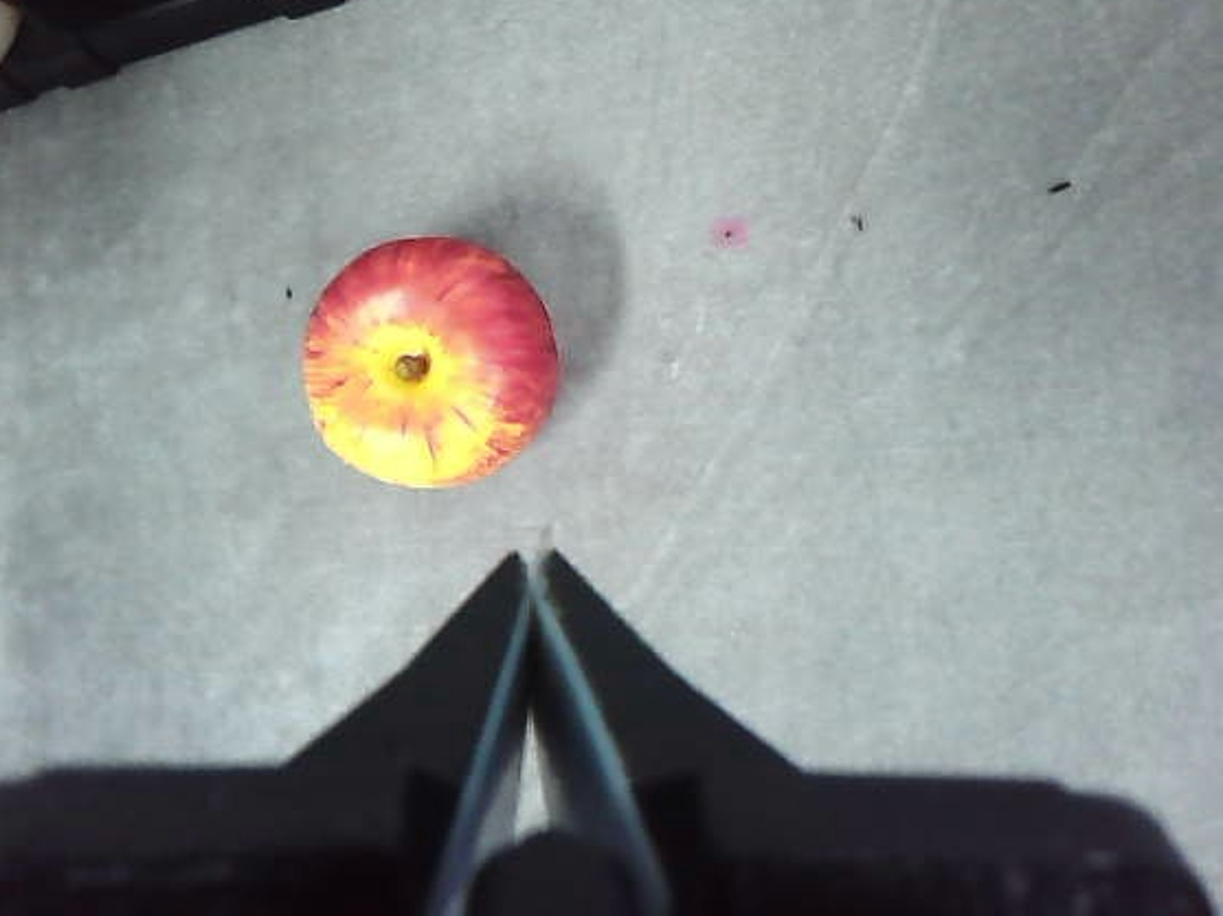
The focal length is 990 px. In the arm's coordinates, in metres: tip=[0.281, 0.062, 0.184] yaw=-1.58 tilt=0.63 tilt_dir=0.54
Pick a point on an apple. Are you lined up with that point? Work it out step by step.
Apple: at (429, 359)
Going straight down, the gripper lands at: (742, 560)
Gap right in the image: about -0.076 m
Gap up in the image: about 0.055 m
Image right, in the arm's axes = (cos(yaw), sin(yaw)) = (cos(-1.58), sin(-1.58)) = (-0.009, -1.000)
Image up, in the arm's axes = (-sin(yaw), cos(yaw)) = (1.000, -0.009)
Move = gap right * image right + gap up * image up = -0.076 * (-0.009, -1.000) + 0.055 * (1.000, -0.009) = (0.056, 0.076) m
Target = tip + move = (0.281, 0.062) + (0.056, 0.076) = (0.337, 0.138) m
Length of the move = sqrt(0.056^2 + 0.076^2) = 0.094 m
Lined up (within 0.02 m)? 0.094 >= 0.02, so no
